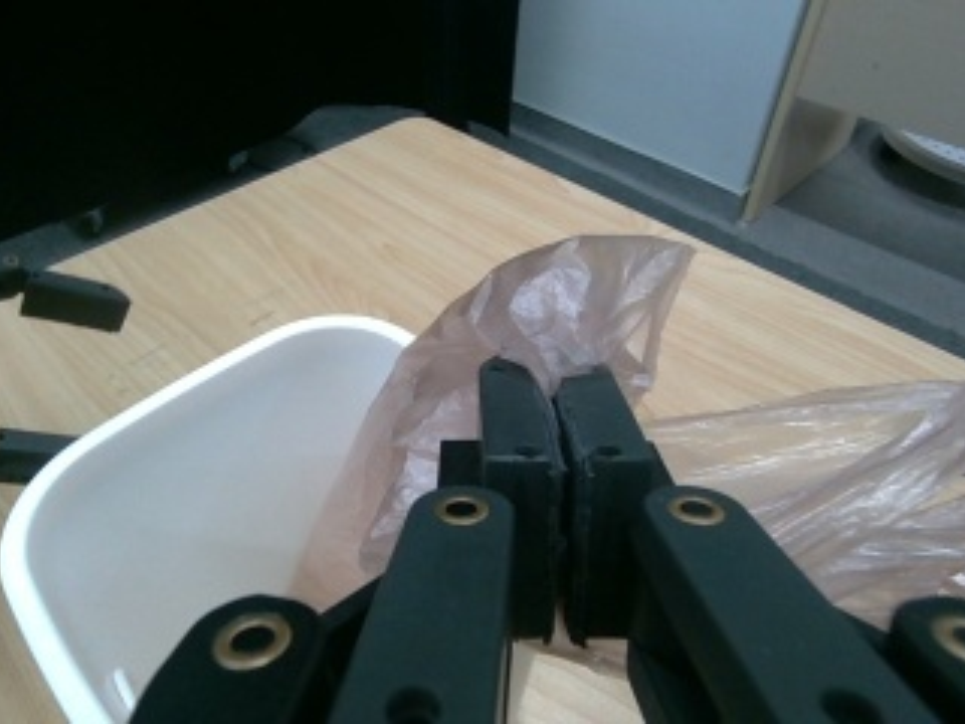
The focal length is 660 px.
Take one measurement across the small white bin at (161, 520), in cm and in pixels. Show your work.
Actual span ≈ 12.7 cm
Opposite edges: (28, 639), (405, 333)
Span in the image = sqrt((405 - 28)^2 + (639 - 333)^2) = 486 px
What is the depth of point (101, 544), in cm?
18.2
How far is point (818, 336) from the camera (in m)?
0.452
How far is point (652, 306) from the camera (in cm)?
12.7
